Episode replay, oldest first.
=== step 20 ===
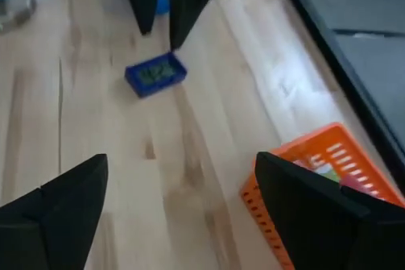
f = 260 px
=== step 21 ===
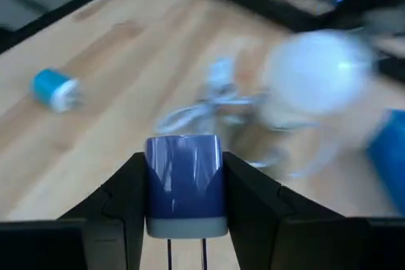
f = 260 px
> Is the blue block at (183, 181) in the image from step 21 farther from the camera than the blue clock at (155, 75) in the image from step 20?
No
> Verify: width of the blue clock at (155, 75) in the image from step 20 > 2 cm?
Yes
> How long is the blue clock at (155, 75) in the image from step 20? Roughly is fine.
6 cm
